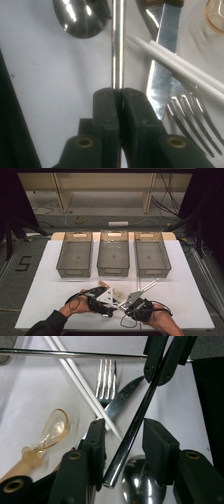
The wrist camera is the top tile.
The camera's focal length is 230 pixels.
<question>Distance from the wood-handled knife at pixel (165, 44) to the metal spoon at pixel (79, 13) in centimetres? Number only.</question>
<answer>6.2</answer>
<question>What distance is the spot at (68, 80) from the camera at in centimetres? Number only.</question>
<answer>15.0</answer>
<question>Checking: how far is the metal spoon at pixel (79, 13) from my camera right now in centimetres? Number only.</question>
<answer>15.4</answer>
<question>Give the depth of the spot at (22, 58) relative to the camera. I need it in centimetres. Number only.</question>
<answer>15.0</answer>
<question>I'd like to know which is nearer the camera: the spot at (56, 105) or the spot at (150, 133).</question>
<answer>spot at (150, 133)</answer>
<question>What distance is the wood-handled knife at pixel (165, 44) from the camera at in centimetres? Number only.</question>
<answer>15.3</answer>
